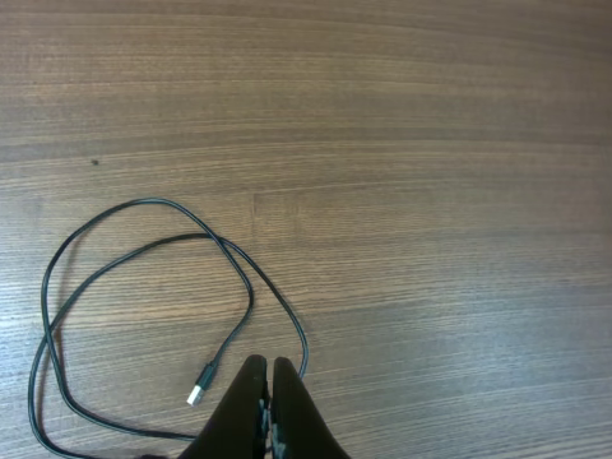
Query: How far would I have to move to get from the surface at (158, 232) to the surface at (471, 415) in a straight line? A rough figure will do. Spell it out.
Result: Twenty-nine centimetres.
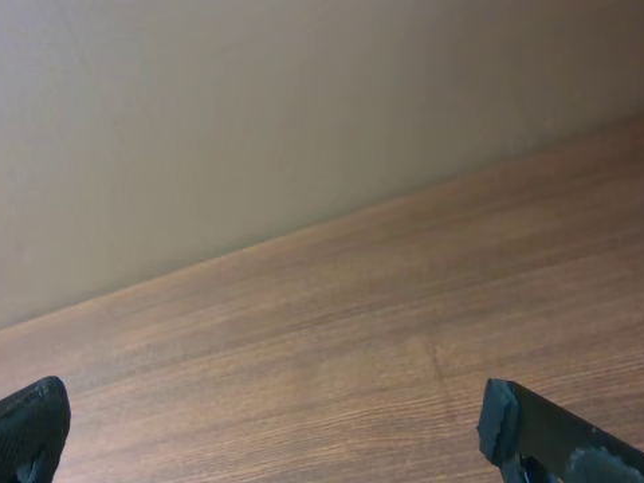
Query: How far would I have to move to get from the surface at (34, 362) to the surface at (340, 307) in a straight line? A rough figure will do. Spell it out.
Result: Forty-two centimetres.
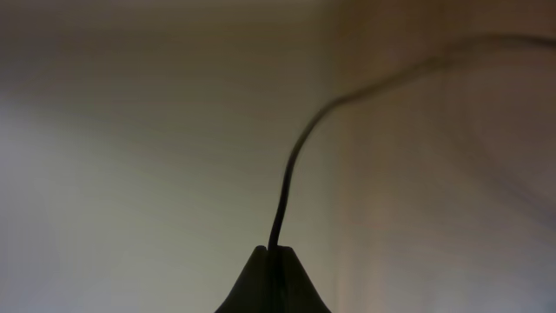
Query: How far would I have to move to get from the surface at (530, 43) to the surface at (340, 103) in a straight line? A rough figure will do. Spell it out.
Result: Thirty-one centimetres.
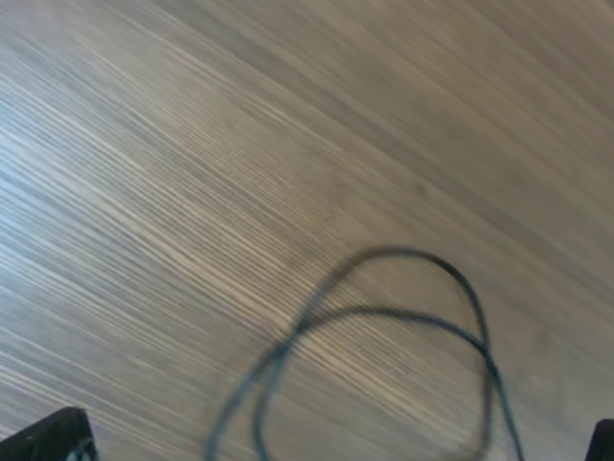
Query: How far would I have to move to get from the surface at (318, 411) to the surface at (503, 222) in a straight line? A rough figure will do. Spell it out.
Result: Eighteen centimetres.
